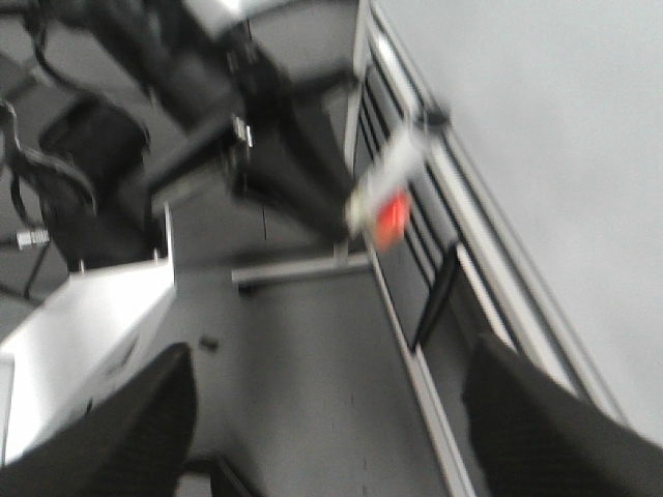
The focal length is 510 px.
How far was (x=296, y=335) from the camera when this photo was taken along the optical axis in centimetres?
124.7

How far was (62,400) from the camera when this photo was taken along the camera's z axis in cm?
47.2

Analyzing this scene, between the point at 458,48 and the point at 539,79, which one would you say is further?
the point at 458,48

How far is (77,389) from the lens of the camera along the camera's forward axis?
479mm

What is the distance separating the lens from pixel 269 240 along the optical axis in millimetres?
1264

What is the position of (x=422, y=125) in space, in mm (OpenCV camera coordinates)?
(32, -42, 190)

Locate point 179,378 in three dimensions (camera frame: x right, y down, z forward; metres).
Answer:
(-0.029, 0.026, 0.095)

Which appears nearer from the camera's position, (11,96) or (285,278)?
(11,96)

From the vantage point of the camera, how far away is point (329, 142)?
263mm

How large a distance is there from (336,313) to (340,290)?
70 mm

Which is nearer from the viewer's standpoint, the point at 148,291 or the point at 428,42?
the point at 148,291

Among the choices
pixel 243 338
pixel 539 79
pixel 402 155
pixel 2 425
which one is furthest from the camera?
pixel 243 338

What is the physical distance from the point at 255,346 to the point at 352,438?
0.313 meters

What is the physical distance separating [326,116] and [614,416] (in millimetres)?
277

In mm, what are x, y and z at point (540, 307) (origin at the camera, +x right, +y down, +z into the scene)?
(169, 57, 421)

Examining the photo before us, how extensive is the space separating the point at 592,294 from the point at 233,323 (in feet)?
3.346

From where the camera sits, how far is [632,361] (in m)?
0.324

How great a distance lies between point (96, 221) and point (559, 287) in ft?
1.274

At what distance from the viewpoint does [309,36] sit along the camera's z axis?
2.774 ft

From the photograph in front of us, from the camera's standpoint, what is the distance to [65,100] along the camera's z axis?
0.413m

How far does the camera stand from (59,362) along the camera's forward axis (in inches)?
18.76

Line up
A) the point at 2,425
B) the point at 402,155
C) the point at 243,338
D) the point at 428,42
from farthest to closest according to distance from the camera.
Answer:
the point at 243,338, the point at 428,42, the point at 2,425, the point at 402,155

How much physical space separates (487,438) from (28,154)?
0.405 metres
